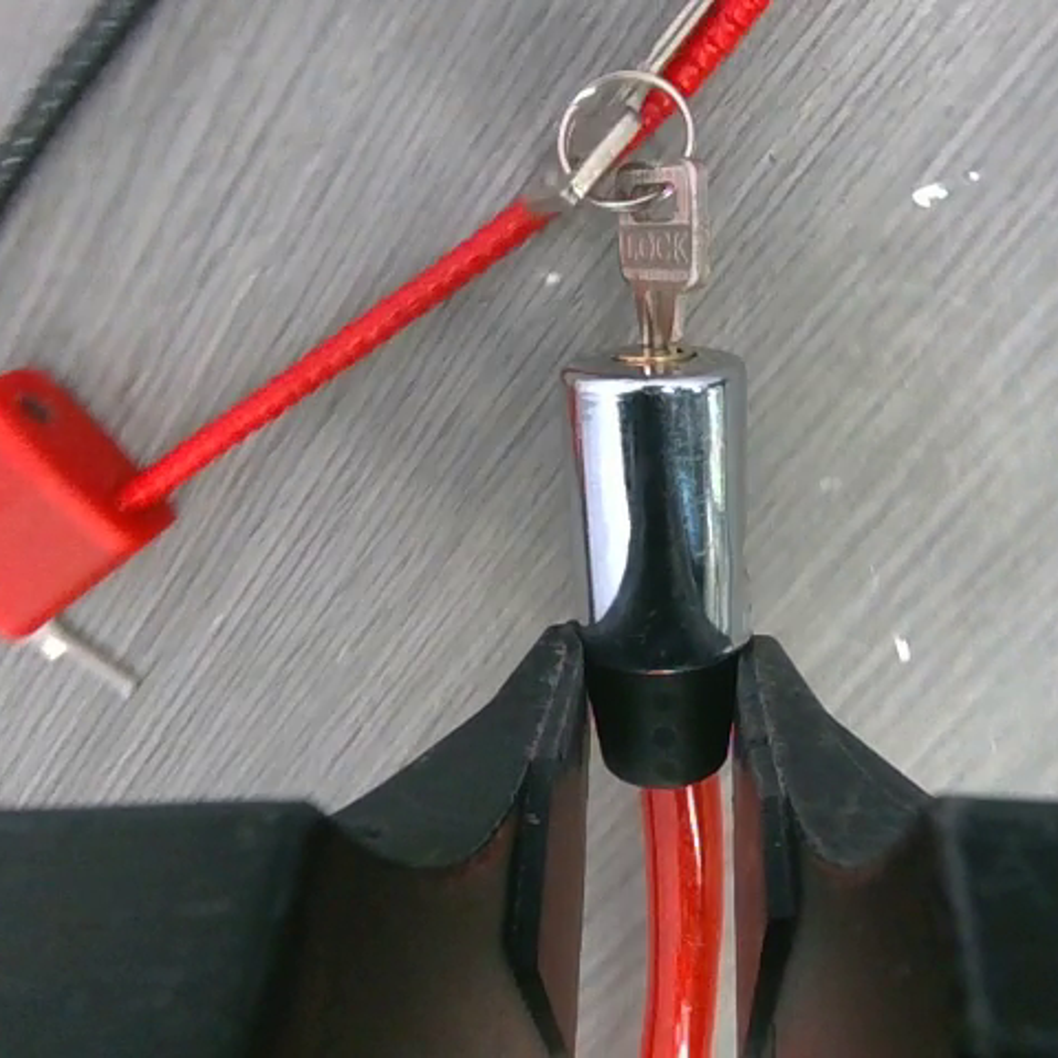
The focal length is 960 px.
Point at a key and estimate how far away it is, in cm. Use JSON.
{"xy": [662, 232], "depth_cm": 12.7}
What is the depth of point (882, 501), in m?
0.16
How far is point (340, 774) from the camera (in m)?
0.18
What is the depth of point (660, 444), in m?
0.12
